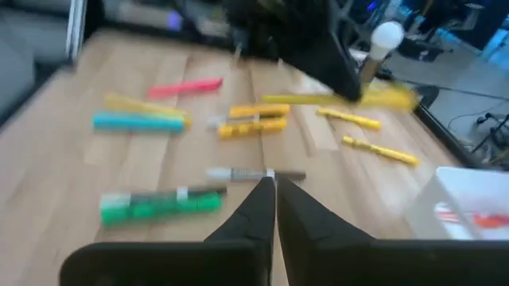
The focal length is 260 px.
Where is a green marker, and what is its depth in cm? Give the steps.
Position in the image: (124, 206)
Edge pixels: (100, 210), (221, 200)
Apparent span = sqrt((221 - 100)^2 + (210 - 200)^2) = 121 px
Real span ≈ 12.2 cm
Distance = focal length * real span / apparent span = 260 * 12.2 / 121 = 26.2 cm
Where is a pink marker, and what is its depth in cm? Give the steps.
Position in the image: (161, 91)
Edge pixels: (149, 93), (221, 83)
Apparent span = sqrt((221 - 149)^2 + (93 - 83)^2) = 73 px
Real span ≈ 13.2 cm
Distance = focal length * real span / apparent span = 260 * 13.2 / 73 = 47.0 cm
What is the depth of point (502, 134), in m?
2.42
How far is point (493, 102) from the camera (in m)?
3.27
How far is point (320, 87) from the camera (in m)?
0.59
